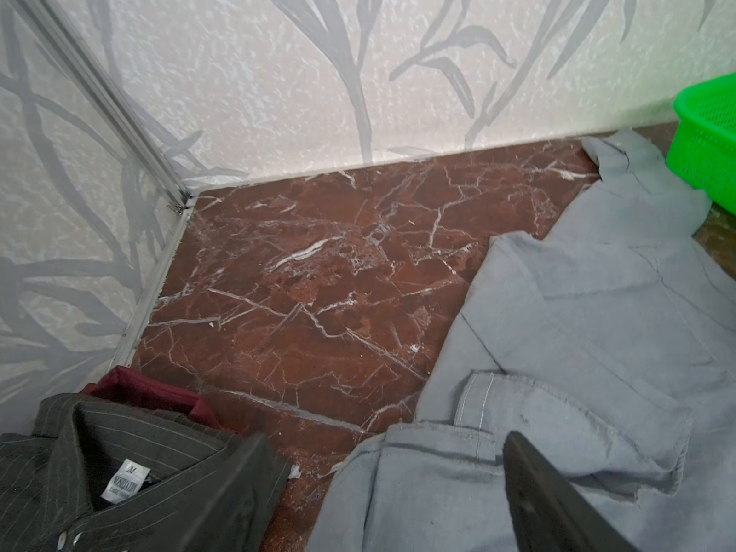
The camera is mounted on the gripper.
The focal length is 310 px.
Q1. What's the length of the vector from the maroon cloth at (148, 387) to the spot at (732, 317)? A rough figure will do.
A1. 66cm

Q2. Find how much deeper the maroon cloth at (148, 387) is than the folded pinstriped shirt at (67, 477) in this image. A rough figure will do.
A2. 7cm

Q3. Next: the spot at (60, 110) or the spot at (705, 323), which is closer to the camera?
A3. the spot at (705, 323)

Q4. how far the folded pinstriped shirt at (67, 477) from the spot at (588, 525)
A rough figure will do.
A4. 38cm

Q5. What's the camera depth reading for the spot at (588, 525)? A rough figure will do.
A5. 6cm

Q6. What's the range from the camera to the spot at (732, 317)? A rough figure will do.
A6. 33cm

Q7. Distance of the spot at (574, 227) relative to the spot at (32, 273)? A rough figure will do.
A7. 71cm

